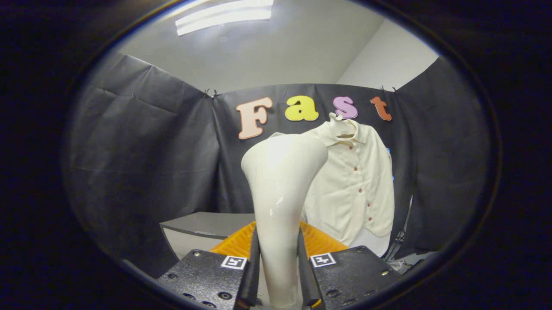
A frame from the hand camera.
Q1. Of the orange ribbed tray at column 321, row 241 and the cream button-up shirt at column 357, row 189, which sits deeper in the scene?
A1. It would be the cream button-up shirt.

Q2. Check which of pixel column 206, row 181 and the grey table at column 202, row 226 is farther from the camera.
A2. Probably pixel column 206, row 181.

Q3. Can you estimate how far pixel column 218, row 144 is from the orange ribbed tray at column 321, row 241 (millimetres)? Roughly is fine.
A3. I'd say 837 mm.

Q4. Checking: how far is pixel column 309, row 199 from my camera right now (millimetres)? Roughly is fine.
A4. 454 mm or so.

